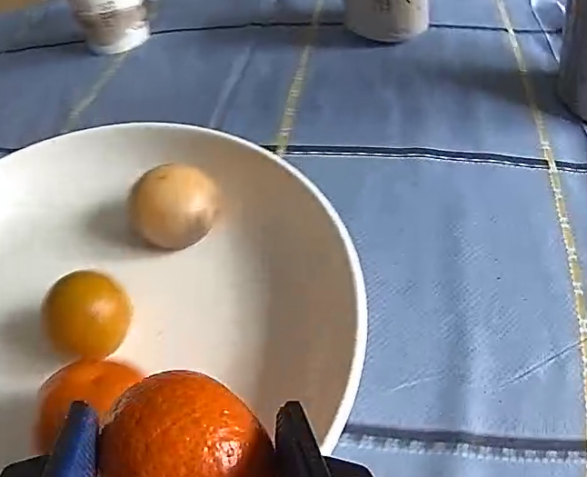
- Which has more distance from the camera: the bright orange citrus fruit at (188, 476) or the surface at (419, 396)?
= surface at (419, 396)
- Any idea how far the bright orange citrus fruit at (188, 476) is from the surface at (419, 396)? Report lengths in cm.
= 12.9
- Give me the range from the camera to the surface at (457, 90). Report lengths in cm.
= 34.7
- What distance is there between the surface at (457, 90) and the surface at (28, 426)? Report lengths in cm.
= 31.2
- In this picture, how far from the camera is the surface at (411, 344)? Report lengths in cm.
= 22.6
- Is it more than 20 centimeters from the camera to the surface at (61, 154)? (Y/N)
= Y
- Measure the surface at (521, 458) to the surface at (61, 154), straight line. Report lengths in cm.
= 27.1
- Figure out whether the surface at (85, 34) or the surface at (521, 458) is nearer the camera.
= surface at (521, 458)
